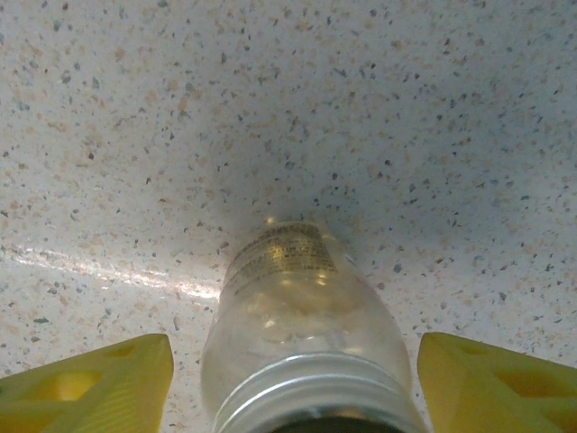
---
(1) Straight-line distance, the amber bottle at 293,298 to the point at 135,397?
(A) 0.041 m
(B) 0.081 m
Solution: A
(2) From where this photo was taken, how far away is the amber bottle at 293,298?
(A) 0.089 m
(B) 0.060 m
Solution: A
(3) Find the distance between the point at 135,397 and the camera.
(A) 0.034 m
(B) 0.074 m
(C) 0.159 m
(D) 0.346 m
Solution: B
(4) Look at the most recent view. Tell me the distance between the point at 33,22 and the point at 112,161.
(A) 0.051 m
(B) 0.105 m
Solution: A
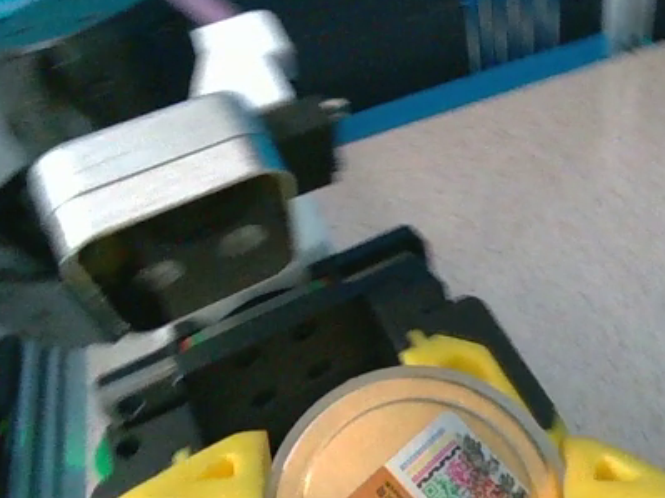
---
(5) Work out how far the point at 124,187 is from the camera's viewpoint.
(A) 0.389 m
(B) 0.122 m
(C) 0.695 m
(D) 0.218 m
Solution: B
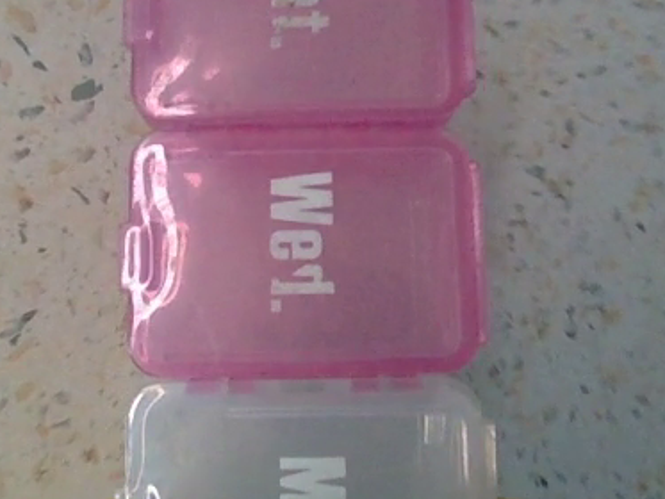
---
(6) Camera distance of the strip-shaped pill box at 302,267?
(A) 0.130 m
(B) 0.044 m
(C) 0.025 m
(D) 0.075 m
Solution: D
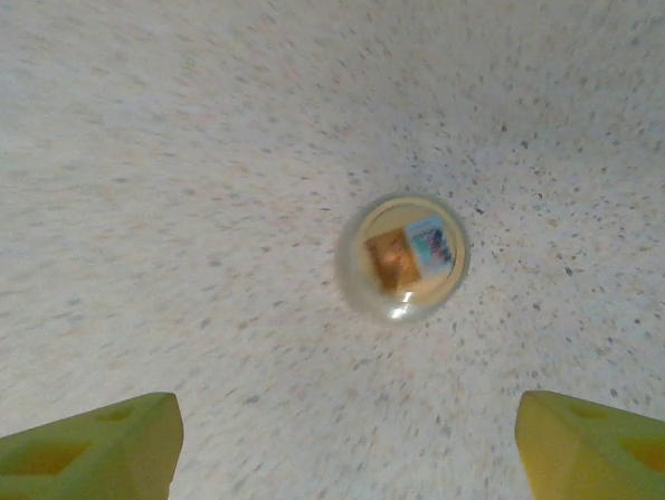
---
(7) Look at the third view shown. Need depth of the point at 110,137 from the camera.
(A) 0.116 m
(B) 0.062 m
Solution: A
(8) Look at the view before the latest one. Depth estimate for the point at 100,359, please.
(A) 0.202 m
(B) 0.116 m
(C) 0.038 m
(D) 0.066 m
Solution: B
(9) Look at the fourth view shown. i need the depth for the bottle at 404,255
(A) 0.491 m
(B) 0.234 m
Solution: B
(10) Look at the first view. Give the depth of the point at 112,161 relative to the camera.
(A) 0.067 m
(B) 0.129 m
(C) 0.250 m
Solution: B
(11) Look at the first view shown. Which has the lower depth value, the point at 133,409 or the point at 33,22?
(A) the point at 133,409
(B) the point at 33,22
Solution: A
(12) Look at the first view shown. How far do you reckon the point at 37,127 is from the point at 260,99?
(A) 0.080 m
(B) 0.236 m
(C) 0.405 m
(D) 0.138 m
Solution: A
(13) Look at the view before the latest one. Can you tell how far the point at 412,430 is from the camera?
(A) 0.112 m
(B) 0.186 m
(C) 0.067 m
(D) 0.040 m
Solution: C
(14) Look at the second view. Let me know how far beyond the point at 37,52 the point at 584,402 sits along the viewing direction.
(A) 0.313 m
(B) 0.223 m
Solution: B
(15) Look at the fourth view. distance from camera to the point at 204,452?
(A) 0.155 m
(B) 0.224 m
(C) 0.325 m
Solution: B
